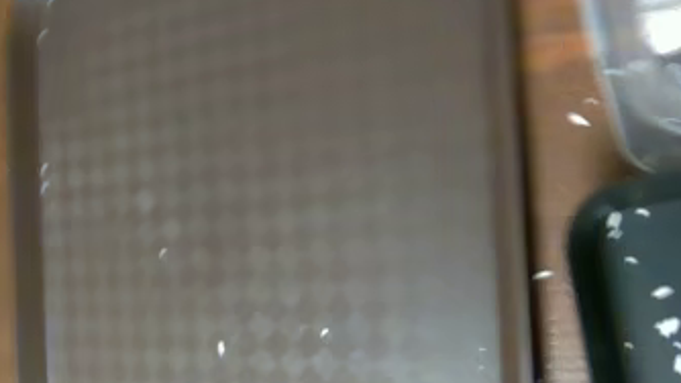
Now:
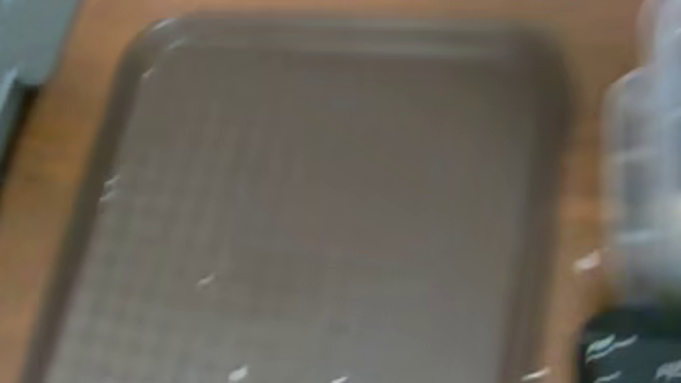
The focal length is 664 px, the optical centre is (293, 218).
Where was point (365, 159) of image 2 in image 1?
[291, 64]
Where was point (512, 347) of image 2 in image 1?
[508, 247]
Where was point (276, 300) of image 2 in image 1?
[238, 256]
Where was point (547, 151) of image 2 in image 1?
out of view
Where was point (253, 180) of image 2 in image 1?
[180, 125]
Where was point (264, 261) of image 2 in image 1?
[214, 215]
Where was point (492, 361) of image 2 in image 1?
[488, 270]
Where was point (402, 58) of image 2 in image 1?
out of view
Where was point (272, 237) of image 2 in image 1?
[216, 185]
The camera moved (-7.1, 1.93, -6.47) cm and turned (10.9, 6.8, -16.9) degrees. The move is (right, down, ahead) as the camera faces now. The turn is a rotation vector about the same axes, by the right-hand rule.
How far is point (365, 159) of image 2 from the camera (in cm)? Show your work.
Match in image 1: (291, 64)
Lens distortion: small
With the camera's turn undone = (291, 64) rotated by (-10.9, -6.8, 16.9) degrees = (240, 185)
Disparity in x = 240 - 365 = -125 px
Pixels from centre = 240 - 293 = -53 px
Depth = (focal length * move right - pixels from centre * move ahead) / disparity = (664 * (-7.1) - (-53) * (-6.47)) / (-125) = (-4714.4 - 342.91) / (-125) = -5057.31 / (-125) = 40.5 cm
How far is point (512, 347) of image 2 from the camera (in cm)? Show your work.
Match in image 1: (508, 247)
Lens distortion: small
With the camera's turn undone = (508, 247) rotated by (-10.9, -6.8, 16.9) degrees = (394, 423)
Disparity in x = 394 - 512 = -118 px
Pixels from centre = 394 - 293 = 101 px
Depth = (focal length * move right - pixels from centre * move ahead) / disparity = (664 * (-7.1) - 101 * (-6.47)) / (-118) = (-4714.4 - (-653.47)) / (-118) = -4060.93 / (-118) = 34.4 cm
